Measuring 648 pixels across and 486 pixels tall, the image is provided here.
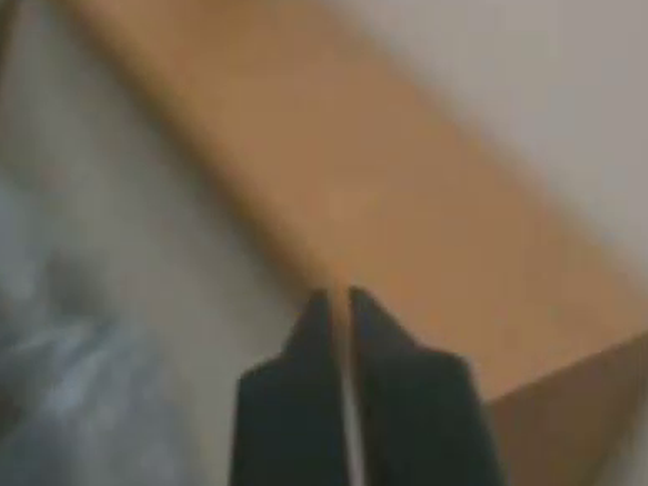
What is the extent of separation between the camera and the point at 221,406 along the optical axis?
0.438 metres

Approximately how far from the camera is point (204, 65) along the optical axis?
48.9cm

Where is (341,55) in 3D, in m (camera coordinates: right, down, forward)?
(0.013, -0.111, 0.650)

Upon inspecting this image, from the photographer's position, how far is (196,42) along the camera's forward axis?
51.0 centimetres

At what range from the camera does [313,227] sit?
40.8 cm

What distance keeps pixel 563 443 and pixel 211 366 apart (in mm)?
228

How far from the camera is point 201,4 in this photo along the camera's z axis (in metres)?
0.569

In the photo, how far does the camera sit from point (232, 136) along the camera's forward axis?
0.438 m

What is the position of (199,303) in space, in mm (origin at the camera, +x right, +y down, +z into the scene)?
(-69, 25, 443)

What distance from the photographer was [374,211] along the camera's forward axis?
460mm

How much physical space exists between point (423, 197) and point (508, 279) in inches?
2.57

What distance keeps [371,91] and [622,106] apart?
0.189 metres

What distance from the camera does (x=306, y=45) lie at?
2.055 feet

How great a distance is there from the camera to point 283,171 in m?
0.438

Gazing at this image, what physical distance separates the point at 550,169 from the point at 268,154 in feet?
0.985

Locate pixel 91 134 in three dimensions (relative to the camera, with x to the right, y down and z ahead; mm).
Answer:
(-144, -50, 494)
